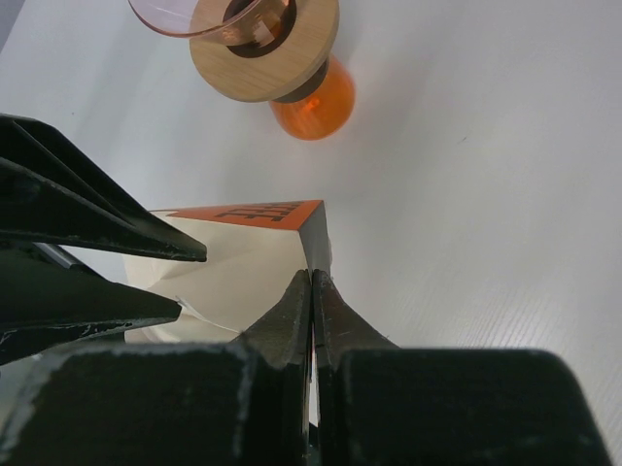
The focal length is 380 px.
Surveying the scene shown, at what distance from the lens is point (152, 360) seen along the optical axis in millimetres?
34

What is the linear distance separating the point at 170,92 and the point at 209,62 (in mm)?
216

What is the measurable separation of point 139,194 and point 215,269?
338 mm

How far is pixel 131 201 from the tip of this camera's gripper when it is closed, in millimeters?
81

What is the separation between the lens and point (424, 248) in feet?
1.175

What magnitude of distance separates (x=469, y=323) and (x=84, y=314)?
30.7 centimetres

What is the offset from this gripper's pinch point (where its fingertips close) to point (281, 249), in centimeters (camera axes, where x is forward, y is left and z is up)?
(0.1, 1.2, 1.1)

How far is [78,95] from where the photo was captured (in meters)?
0.523

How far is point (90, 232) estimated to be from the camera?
116mm

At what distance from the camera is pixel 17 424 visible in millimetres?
30

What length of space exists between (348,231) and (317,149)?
96 millimetres

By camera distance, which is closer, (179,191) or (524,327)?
(524,327)

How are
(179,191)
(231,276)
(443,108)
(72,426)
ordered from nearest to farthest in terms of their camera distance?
(72,426) < (231,276) < (443,108) < (179,191)

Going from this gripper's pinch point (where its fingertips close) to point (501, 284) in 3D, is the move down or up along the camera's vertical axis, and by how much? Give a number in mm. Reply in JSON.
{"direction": "down", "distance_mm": 27}

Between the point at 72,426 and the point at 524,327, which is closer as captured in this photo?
the point at 72,426

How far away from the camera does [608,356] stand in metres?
0.304

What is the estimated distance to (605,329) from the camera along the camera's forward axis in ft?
1.006

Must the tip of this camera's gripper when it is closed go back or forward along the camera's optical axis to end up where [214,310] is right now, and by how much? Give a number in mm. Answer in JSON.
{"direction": "forward", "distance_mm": 34}

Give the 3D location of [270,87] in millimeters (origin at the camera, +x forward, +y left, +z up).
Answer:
(271, 32, 106)

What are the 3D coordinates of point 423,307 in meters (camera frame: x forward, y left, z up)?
(0.352, -0.100, -0.066)

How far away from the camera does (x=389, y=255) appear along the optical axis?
367 millimetres

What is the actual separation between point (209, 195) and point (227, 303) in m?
0.280

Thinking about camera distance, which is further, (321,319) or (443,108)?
(443,108)

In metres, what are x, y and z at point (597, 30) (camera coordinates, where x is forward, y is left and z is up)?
(0.337, -0.252, 0.184)

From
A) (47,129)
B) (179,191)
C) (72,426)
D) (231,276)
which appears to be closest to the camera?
(72,426)

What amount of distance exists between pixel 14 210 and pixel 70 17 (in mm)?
613

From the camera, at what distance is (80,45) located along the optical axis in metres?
0.535
